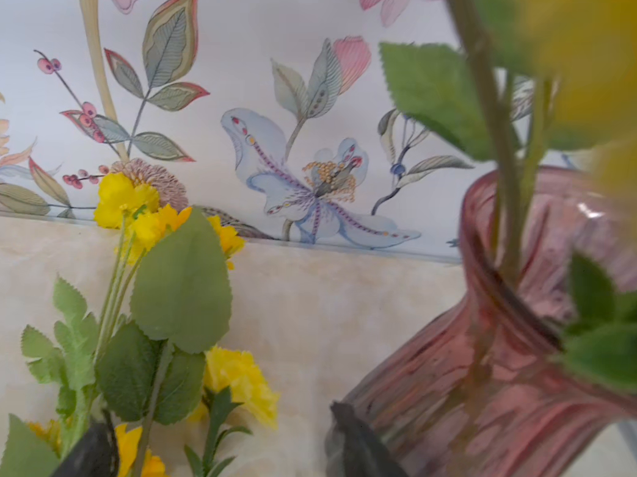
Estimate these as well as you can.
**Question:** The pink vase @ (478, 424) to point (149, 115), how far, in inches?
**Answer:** 12.3 inches

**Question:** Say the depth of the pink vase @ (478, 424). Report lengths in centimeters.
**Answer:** 20.7 centimeters

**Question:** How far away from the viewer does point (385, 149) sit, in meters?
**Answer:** 0.397 meters

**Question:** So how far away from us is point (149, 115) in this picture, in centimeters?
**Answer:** 34.0 centimeters

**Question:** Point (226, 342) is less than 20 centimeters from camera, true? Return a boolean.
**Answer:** false

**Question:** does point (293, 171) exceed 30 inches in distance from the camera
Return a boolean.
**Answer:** false

